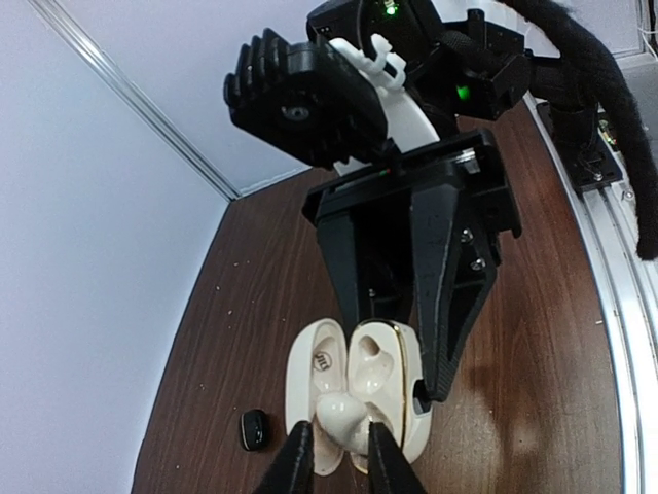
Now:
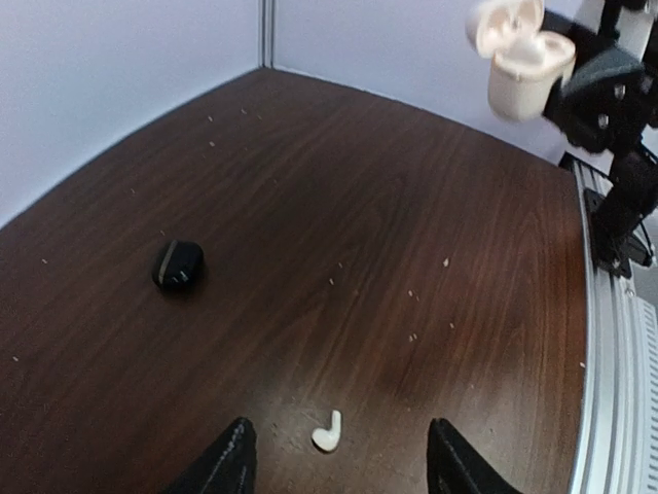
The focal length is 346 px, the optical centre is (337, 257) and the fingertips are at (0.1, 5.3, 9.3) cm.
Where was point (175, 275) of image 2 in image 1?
[255, 438]
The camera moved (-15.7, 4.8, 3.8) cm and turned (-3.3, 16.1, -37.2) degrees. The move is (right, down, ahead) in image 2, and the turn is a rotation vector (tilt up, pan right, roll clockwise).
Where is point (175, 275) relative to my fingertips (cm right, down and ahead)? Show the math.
Match in image 1: (255, 438)
Lens distortion: too large to triangulate
Depth: about 28.6 cm
Right of the camera: about -14.5 cm
Down from the camera: about 1.6 cm
Offset = (right, down, depth) - fingertips = (-14.5, 1.6, 28.6) - (0.1, 5.3, 9.3) = (-14.6, -3.7, 19.3) cm
Would closing now pinch that exact spot? no
